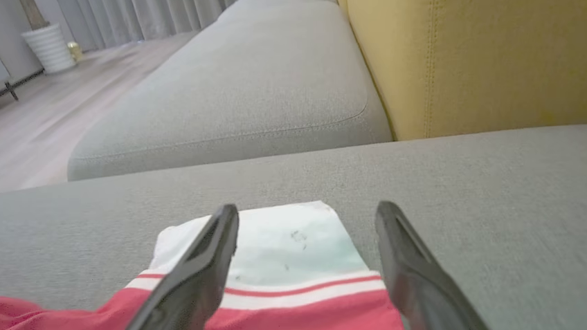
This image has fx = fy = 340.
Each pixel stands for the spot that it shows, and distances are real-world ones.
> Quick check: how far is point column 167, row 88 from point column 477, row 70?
54 centimeters
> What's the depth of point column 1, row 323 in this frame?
19 centimeters
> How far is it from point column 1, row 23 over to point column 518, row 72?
375 centimeters
